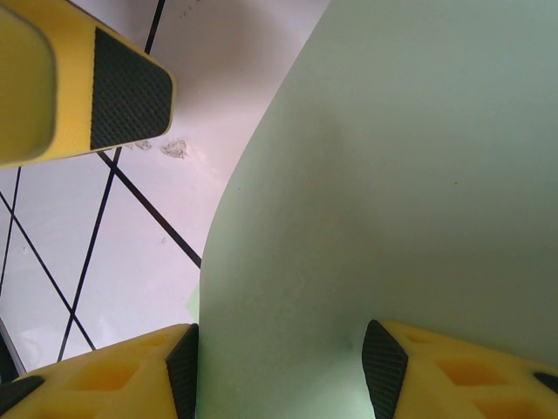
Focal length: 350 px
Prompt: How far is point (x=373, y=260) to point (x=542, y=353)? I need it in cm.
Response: 3.9 cm

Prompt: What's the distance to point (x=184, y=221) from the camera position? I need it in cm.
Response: 13.5 cm

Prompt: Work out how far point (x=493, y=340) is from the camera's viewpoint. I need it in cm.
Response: 7.7 cm

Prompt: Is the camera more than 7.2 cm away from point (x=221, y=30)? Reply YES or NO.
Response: YES

